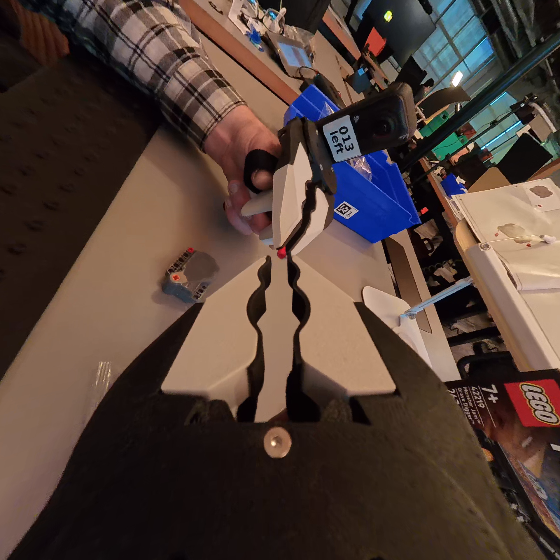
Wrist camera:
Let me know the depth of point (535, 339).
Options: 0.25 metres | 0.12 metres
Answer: 0.25 metres
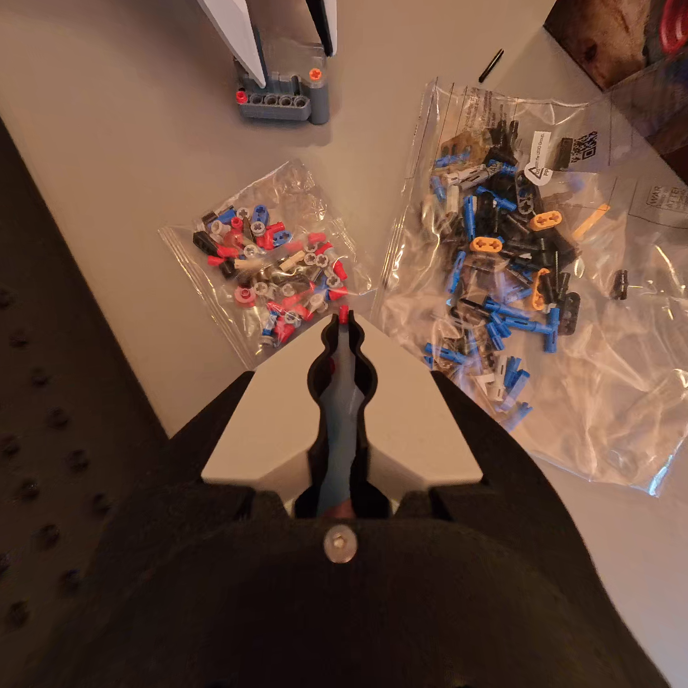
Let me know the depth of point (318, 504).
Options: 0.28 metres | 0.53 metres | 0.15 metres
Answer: 0.15 metres
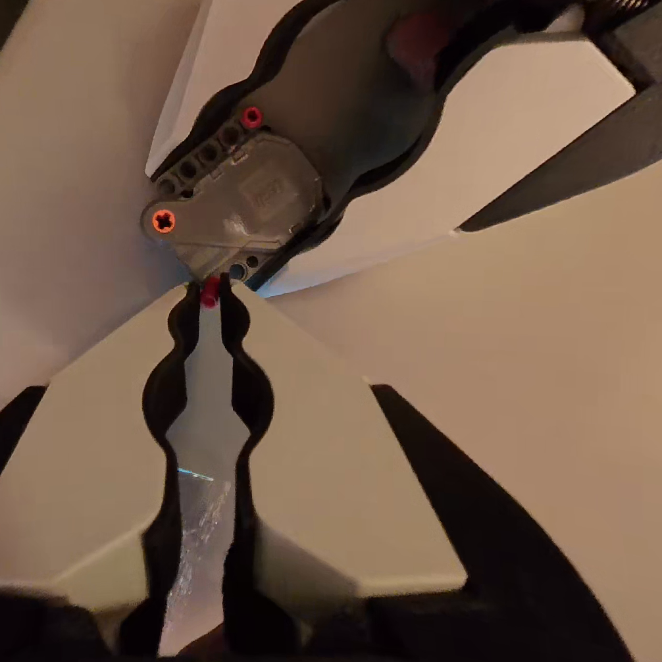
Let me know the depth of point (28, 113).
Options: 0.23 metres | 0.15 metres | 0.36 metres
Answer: 0.15 metres
